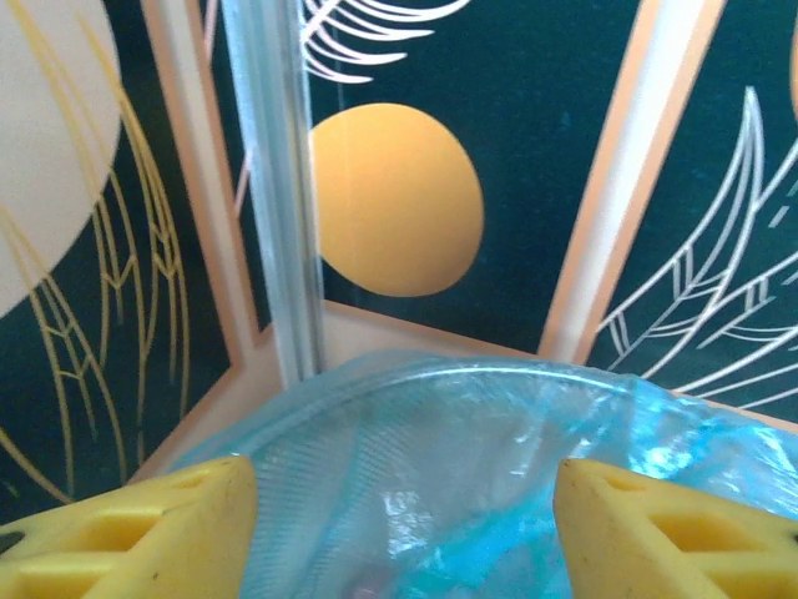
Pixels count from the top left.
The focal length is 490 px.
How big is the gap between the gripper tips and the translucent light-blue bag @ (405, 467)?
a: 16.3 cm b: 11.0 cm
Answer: b
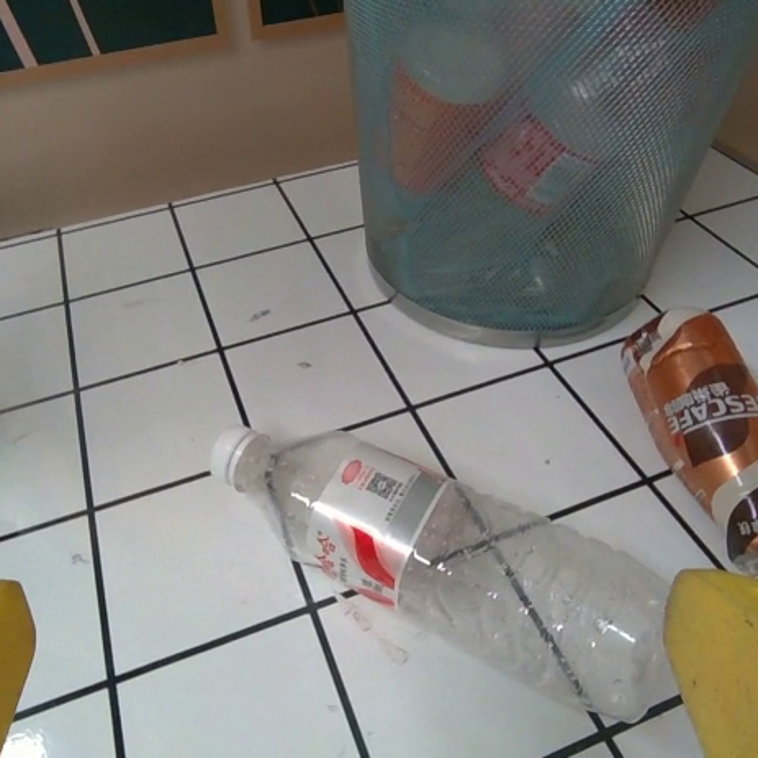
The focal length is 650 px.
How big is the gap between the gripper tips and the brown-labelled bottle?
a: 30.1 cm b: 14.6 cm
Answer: a
